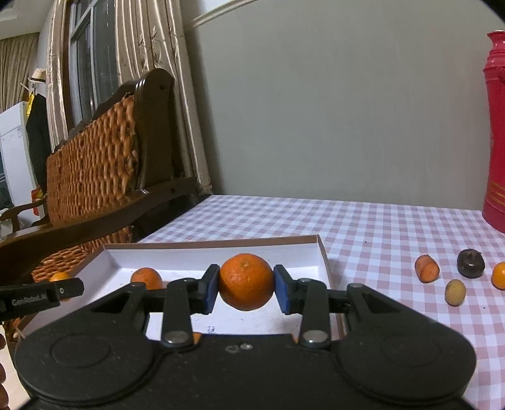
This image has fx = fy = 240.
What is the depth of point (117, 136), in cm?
59.1
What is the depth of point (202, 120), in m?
0.66
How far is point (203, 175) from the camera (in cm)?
67.1
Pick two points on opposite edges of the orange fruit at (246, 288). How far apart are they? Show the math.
Real size ≈ 3.3 cm
Opposite edges: (246, 253), (246, 310)
Size in the image = 310 - 253 = 57 px
